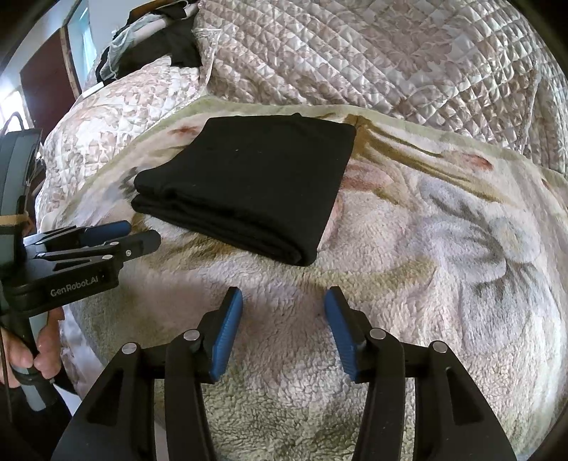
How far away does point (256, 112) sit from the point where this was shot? That's 38.0 centimetres.
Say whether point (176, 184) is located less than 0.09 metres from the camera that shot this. no
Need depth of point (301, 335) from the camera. Maybe 10.4 centimetres.
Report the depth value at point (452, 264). The camera is 11.6 centimetres from point (452, 264).
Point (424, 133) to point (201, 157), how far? Looks like 33.8 centimetres.
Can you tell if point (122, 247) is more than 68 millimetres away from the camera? yes
